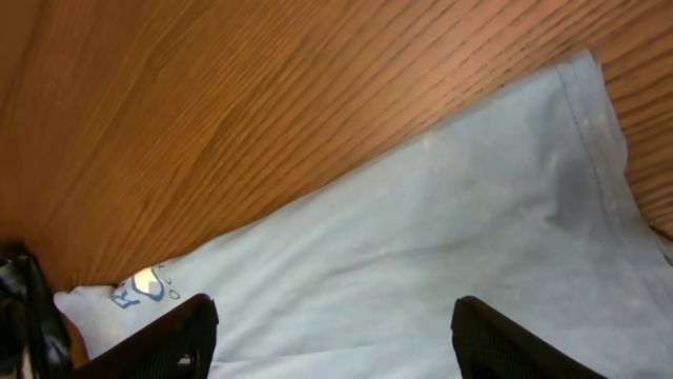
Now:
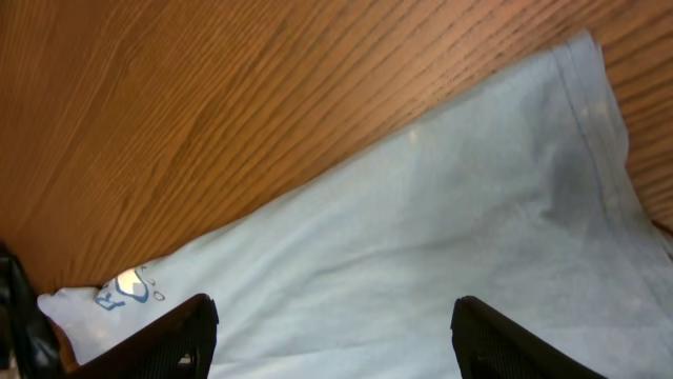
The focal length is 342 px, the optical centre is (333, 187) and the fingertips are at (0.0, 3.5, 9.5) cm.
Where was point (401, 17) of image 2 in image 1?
[417, 34]
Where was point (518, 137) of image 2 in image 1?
[525, 145]
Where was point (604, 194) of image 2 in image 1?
[604, 199]
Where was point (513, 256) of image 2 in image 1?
[519, 257]
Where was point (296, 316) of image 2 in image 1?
[308, 315]
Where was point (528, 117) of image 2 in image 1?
[534, 127]
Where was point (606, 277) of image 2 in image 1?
[607, 278]
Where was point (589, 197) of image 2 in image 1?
[591, 201]
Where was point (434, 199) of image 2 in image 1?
[445, 203]
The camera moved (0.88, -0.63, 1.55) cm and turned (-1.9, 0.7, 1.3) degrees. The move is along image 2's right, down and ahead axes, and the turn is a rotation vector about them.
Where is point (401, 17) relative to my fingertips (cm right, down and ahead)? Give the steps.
Same point in image 1: (417, 34)
Lens distortion: small
Without the rotation = (417, 34) rotated by (1.9, -0.7, -1.3) degrees = (410, 19)
Parallax in x = 410 − 401 = 9 px, too small to triangulate
Depth ≈ 20.0 cm
Right of the camera = (x − centre x) × depth ÷ focal length = (401 − 333) × 20.0 ÷ 342 = 4.0 cm
Down from the camera = (y − centre y) × depth ÷ focal length = (17 − 187) × 20.0 ÷ 342 = -9.9 cm
From the fingertips = (right, down, depth) − fingertips = (4.0, -9.9, 20.0) − (0.0, 3.5, 9.5) = (4.0, -13.4, 10.5) cm
Is that point where the fingertips would close? no
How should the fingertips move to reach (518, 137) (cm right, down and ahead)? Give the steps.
Same point in image 1: (525, 145)
Lens distortion: small
Without the rotation = (525, 145) rotated by (1.9, -0.7, -1.3) degrees = (519, 129)
Parallax in y = 129 − 137 = -8 px, too small to triangulate
Depth ≈ 18.9 cm
Right of the camera = (x − centre x) × depth ÷ focal length = (518 − 333) × 18.9 ÷ 342 = 10.2 cm
Down from the camera = (y − centre y) × depth ÷ focal length = (137 − 187) × 18.9 ÷ 342 = -2.8 cm
From the fingertips = (right, down, depth) − fingertips = (10.2, -2.8, 18.9) − (0.0, 3.5, 9.5) = (10.2, -6.3, 9.4) cm
Is that point where the fingertips would close? no
